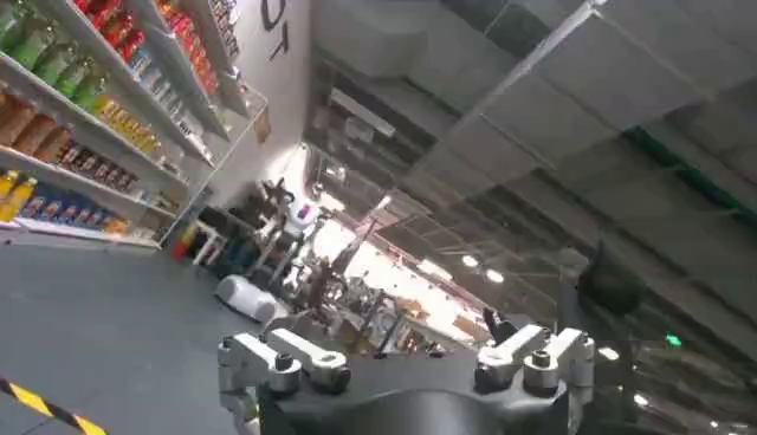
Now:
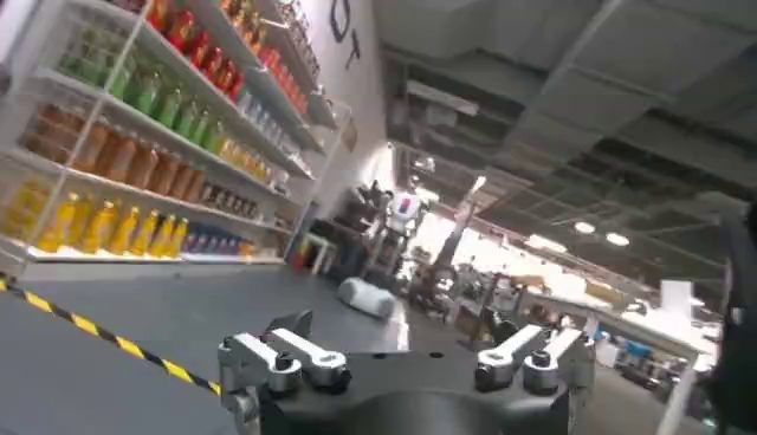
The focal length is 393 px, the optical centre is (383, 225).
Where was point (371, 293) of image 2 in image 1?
[254, 295]
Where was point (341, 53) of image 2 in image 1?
[267, 43]
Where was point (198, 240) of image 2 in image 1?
[48, 206]
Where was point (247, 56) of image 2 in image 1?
[151, 13]
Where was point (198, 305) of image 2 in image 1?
[27, 283]
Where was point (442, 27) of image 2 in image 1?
[374, 46]
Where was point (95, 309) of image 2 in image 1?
out of view
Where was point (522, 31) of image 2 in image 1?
[445, 71]
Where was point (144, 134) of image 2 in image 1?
out of view
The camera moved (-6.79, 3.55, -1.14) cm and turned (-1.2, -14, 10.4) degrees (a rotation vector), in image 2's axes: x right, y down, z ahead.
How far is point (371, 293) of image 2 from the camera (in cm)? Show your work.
In image 1: (254, 295)
Lens distortion: small
Without the rotation = (254, 295) rotated by (1.2, 14, -10.4) degrees = (367, 296)
Parallax in x = 367 − 371 = -4 px, too small to triangulate
Depth by eye ≈ 416.1 cm
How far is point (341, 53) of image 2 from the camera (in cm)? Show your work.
In image 1: (267, 43)
Lens distortion: small
Without the rotation = (267, 43) rotated by (1.2, 14, -10.4) degrees = (335, 57)
Parallax in x = 335 − 341 = -6 px, too small to triangulate
Depth by eye ≈ 439.6 cm
